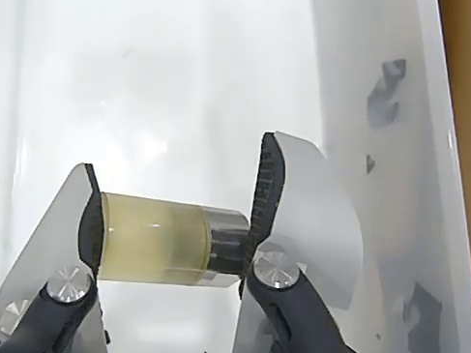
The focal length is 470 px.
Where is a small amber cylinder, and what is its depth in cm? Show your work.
Pixel: (150, 240)
Edge pixels: (171, 283), (175, 202)
Size in pixels = sqrt((175 - 171)^2 + (283 - 202)^2) = 81 px
Physical size ≈ 2.2 cm
Distance = focal length * physical size / size in pixels = 470 * 2.2 / 81 = 12.8 cm
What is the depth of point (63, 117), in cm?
26.1
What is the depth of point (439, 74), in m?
0.175
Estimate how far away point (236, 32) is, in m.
0.276
